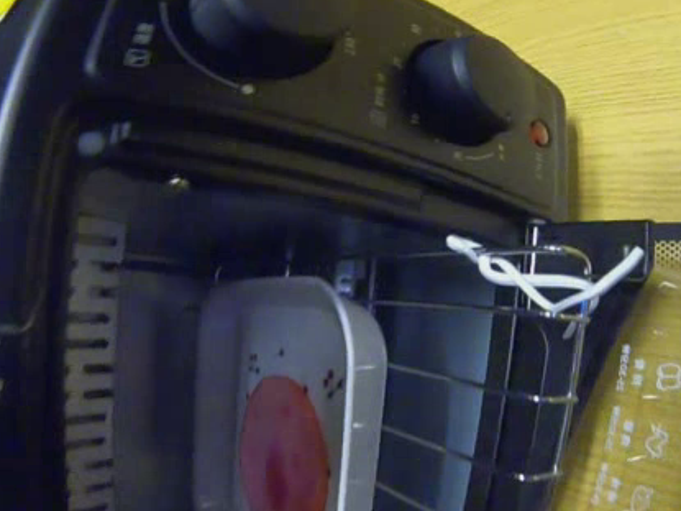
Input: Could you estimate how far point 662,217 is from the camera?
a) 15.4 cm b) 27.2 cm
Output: a
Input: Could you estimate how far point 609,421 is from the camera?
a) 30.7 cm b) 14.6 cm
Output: b
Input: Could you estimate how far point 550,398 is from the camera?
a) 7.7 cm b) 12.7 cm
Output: b
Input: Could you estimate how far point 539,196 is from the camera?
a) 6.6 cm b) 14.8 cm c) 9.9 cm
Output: b
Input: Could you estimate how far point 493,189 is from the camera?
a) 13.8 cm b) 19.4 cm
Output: a
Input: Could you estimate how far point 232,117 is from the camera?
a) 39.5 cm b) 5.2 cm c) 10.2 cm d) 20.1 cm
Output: c
